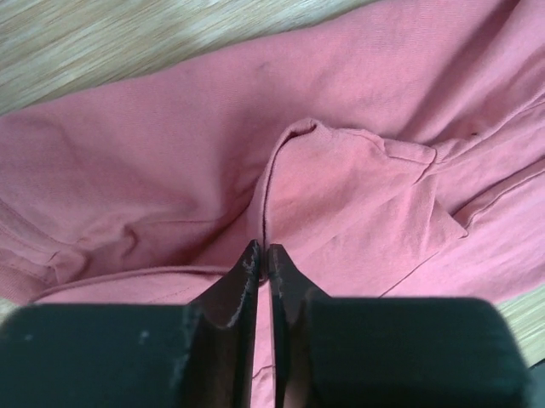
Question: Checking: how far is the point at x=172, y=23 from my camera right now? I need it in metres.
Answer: 0.136 m

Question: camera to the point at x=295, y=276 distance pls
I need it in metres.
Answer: 0.101 m

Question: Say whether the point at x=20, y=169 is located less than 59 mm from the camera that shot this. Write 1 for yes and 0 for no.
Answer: 0

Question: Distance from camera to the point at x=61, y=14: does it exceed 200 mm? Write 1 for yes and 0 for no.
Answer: 0

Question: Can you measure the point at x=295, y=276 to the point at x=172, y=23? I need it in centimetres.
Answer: 11.3 cm

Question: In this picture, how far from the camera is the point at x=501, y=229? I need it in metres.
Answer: 0.246 m

